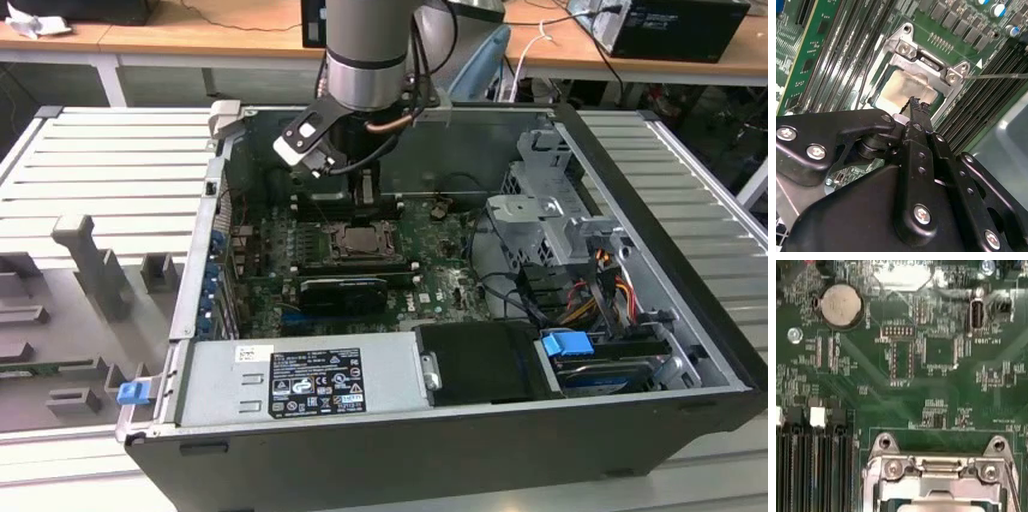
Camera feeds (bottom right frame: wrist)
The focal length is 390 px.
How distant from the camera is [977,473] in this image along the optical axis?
0.182 meters

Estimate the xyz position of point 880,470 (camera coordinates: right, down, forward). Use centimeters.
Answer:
(-1.0, 4.1, 18.6)

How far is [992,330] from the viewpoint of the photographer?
19.2cm

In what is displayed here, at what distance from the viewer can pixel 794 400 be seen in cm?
19.5

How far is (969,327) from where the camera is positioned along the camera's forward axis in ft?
0.630

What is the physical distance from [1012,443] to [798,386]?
110 millimetres

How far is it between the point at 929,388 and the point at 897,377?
17 mm

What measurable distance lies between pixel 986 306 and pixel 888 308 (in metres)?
0.048

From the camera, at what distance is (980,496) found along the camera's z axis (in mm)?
180

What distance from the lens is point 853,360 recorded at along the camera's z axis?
195 millimetres

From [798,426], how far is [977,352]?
0.092 meters

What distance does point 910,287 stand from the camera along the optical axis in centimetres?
19.5

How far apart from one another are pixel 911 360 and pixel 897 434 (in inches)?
1.47

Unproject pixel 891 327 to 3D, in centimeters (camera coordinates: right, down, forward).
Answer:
(-0.5, -2.9, 19.5)

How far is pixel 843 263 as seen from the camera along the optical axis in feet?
0.650

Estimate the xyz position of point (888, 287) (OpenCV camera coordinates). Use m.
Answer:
(-0.007, -0.048, 0.196)

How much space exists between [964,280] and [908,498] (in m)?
0.110

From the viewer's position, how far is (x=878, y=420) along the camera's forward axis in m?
0.192
